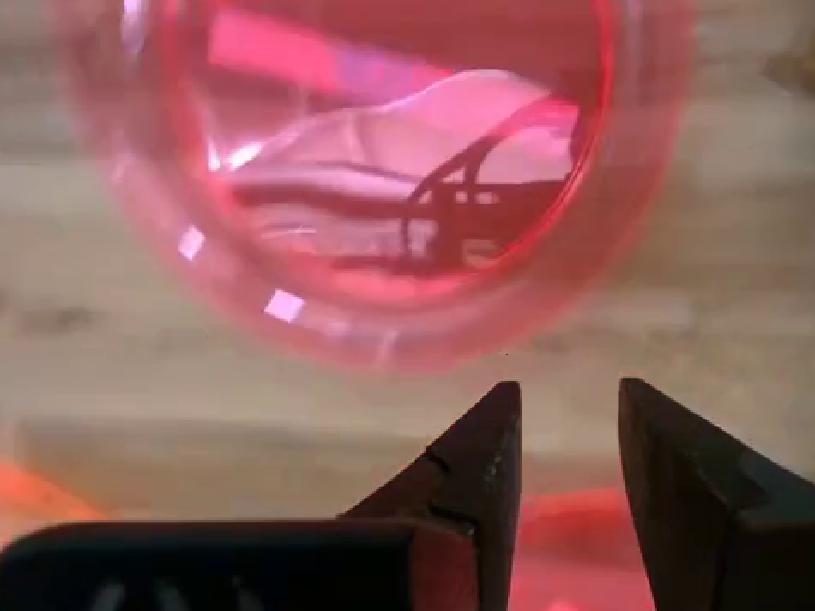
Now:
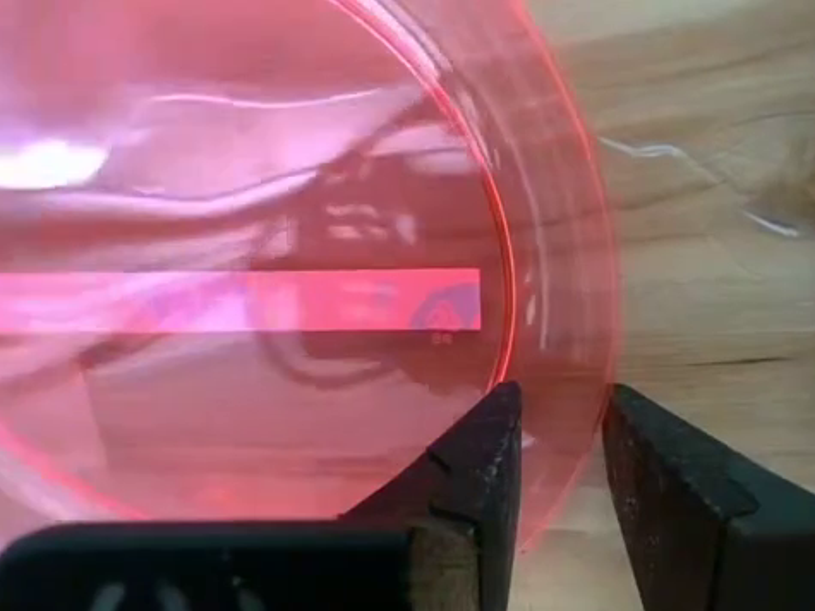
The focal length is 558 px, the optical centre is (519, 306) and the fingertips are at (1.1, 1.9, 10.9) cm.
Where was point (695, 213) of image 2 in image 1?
[728, 78]
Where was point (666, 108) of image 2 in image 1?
out of view
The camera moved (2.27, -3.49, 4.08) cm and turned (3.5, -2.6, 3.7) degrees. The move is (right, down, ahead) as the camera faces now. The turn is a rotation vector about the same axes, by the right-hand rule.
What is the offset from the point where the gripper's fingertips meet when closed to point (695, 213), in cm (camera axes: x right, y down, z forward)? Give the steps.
Same point in image 1: (728, 78)
Lens distortion: small
Without the rotation = (728, 78) rotated by (-3.5, 2.6, -3.7) degrees = (738, 100)
Disparity in y = 100 - 213 = -113 px
Pixels from centre = 100 - 306 = -206 px
Depth = (focal length * move down - pixels from centre * move ahead) / disparity = (558 * (-3.49) - (-206) * 4.08) / (-113) = (-1947.42 - (-840.48)) / (-113) = -1106.94 / (-113) = 9.8 cm
Right of the camera = (x - centre x) * depth / focal length = (695 - 519) * 9.8 / 558 = 3.1 cm
Down from the camera = (y - centre y) * depth / focal length = (213 - 306) * 9.8 / 558 = -1.6 cm
Offset = (right, down, depth) - fingertips = (3.1, -1.6, 9.8) - (1.1, 1.9, 10.9) = (2.0, -3.5, -1.1) cm
Would closing now pinch that exact spot? no
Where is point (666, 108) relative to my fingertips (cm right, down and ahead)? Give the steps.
Same point in image 1: out of view, so can't triangulate
Depth by eye ≈ 9.1 cm
Right of the camera = (x - centre x) * depth / focal length = (666 - 519) * 9.1 / 558 = 2.4 cm
Down from the camera = (y - centre y) * depth / focal length = (108 - 306) * 9.1 / 558 = -3.2 cm
Offset = (right, down, depth) - fingertips = (2.4, -3.2, 9.1) - (1.1, 1.9, 10.9) = (1.3, -5.1, -1.8) cm
Would closing now pinch that exact spot? no
